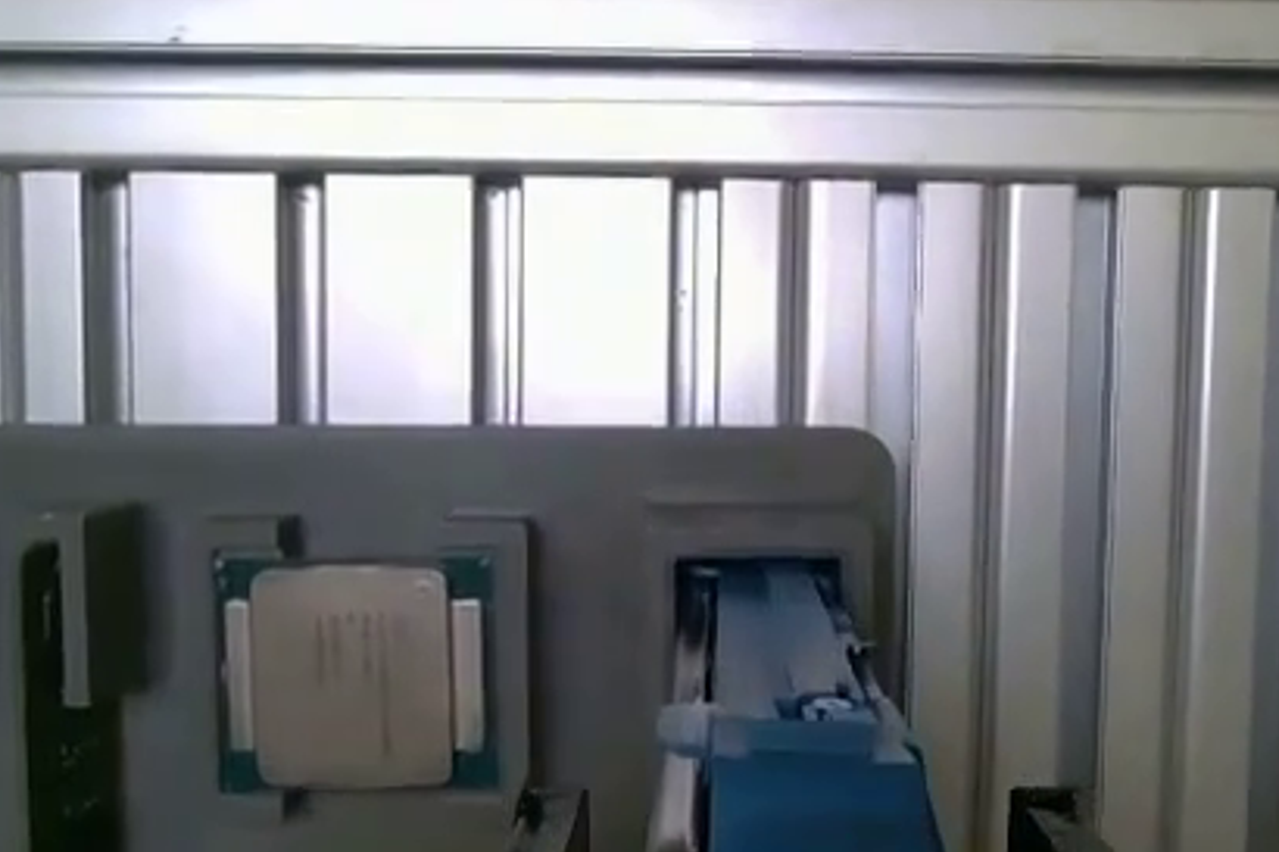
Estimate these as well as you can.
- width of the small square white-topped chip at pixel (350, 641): 0.04 meters.
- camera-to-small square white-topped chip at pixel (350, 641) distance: 0.23 meters.
